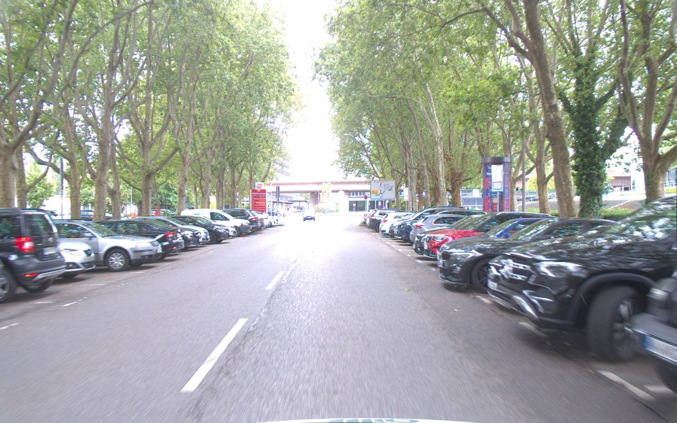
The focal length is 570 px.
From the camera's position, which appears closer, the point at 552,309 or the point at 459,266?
the point at 552,309

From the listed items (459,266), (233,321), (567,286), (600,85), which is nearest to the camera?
(567,286)

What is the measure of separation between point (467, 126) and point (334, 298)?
19447 millimetres

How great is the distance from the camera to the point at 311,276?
13.2 m

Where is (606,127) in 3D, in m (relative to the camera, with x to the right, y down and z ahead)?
(16.82, -4.92, 36.54)

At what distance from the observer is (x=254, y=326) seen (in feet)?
24.6

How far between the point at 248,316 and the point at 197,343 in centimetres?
157

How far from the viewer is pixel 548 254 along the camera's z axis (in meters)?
6.37

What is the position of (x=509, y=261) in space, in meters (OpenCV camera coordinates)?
(2.05, 0.63, 7.06)

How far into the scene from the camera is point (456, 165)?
64.1m

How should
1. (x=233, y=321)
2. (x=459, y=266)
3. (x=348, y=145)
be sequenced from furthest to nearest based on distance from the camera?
(x=348, y=145), (x=459, y=266), (x=233, y=321)

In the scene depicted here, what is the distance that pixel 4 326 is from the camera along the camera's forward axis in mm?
8215

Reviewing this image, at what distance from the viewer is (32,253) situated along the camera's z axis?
10439 mm

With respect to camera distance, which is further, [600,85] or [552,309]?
[600,85]

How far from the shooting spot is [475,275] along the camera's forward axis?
35.4 feet

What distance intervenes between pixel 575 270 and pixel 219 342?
4059mm

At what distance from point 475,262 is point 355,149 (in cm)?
5610

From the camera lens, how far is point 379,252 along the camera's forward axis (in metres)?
20.5

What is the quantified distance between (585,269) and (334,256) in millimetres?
13554

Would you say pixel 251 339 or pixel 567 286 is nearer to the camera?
pixel 567 286

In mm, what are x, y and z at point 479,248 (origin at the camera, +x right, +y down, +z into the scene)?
(2601, 744, 10907)

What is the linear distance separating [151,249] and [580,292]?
12.9m

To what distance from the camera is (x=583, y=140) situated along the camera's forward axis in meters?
32.7
